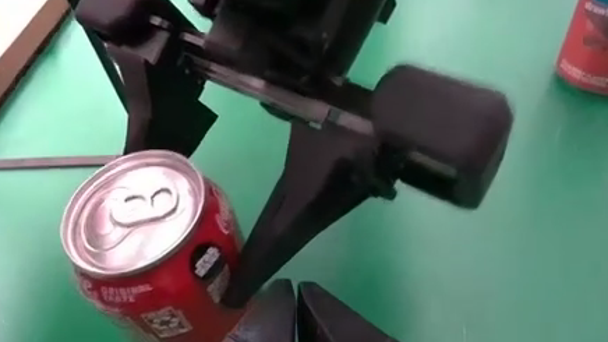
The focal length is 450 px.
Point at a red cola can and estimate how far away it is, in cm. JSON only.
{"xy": [152, 239], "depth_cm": 15.2}
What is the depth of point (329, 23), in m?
0.155
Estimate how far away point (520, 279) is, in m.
0.244
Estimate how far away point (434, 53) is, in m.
0.377
